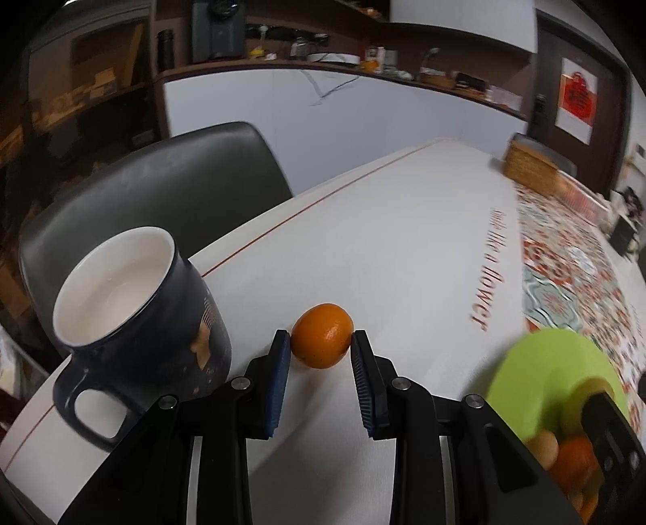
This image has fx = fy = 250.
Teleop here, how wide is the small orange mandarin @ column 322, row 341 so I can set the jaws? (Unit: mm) 30
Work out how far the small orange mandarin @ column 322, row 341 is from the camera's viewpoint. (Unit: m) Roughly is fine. 0.11
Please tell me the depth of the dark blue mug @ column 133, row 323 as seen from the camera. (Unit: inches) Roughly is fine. 3
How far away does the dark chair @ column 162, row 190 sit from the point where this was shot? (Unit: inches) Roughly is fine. 9
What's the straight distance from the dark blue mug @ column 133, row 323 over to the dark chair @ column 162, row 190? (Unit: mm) 231
